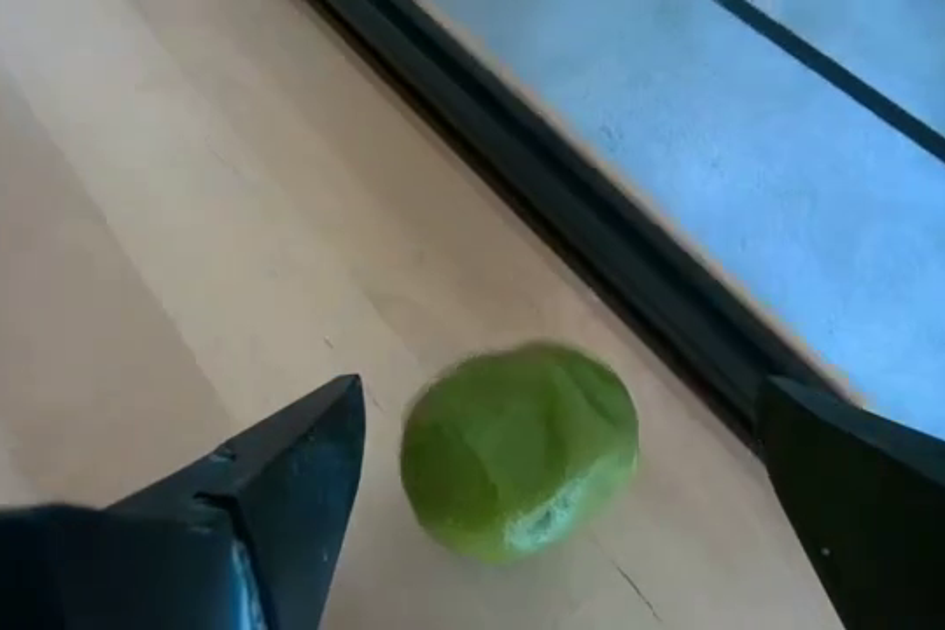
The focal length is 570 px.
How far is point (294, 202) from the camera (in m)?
0.17
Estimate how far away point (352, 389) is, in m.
0.09
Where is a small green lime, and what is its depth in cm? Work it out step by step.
Location: (518, 452)
Opposite edges: (409, 501), (627, 392)
Apparent size = √((627 - 409)² + (501 - 392)²) = 244 px
Real size ≈ 5.0 cm
Distance = focal length · real size / apparent size = 570 · 5.0 / 244 = 11.7 cm
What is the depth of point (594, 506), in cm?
11.9
